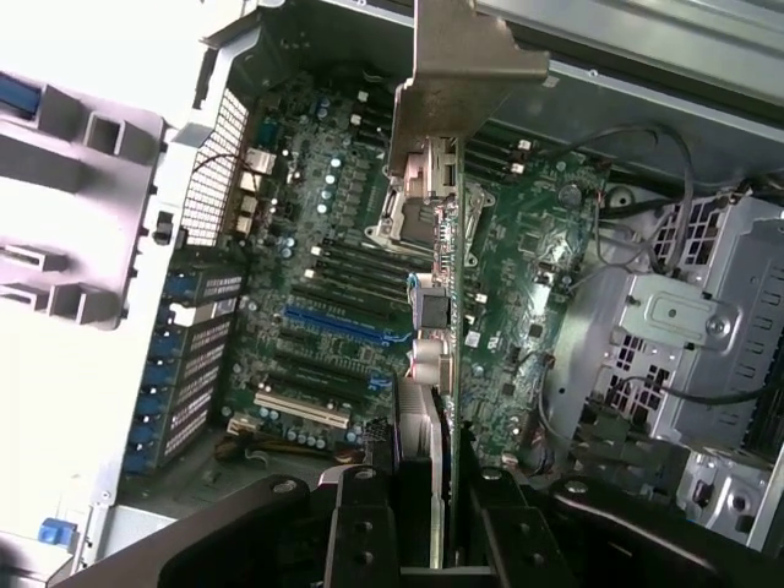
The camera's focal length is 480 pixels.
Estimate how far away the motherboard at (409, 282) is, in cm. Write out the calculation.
Real size ≈ 29.3 cm
Endpoints: (242, 239), (560, 321)
Size in pixels = sqrt((560 - 242)^2 + (321 - 239)^2) = 328 px
Depth = focal length * real size / size in pixels = 480 * 29.3 / 328 = 42.9 cm
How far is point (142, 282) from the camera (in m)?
0.28
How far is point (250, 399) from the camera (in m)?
0.44
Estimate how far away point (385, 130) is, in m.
0.42
